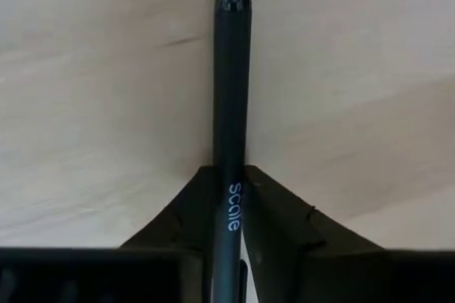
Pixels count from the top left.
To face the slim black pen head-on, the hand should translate 0.1 inches right and 1.2 inches up.
